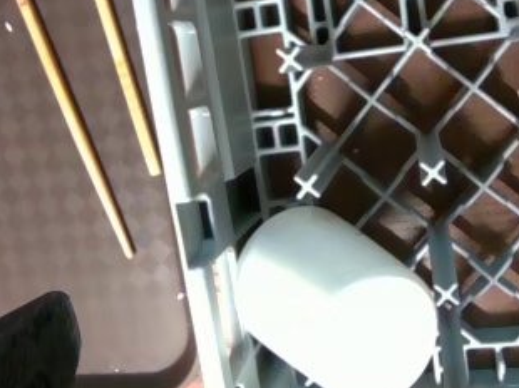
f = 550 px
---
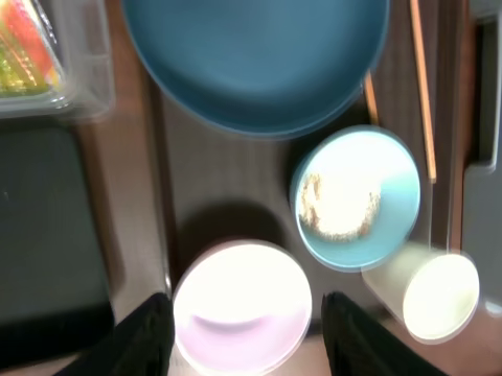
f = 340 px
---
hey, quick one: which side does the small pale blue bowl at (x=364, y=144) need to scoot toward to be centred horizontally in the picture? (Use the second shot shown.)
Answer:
left
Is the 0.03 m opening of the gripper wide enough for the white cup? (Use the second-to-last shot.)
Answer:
No
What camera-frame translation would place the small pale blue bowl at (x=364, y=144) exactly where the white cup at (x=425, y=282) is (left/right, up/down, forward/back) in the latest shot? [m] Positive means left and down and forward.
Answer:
(-0.04, 0.12, -0.03)
